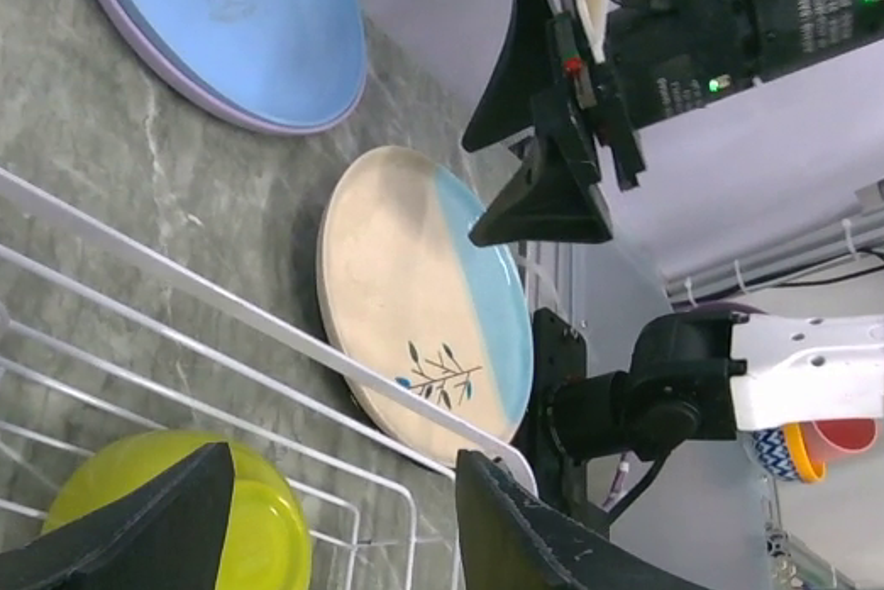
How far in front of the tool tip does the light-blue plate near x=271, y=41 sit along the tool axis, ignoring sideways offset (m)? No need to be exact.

About 0.35 meters along the axis.

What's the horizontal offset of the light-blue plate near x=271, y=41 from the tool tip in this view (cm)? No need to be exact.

6 centimeters left, more or less.

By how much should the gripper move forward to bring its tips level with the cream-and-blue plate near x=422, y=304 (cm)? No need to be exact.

22 centimeters along the approach axis.

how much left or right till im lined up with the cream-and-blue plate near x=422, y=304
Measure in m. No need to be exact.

0.04 meters right to line up with the cream-and-blue plate near x=422, y=304.

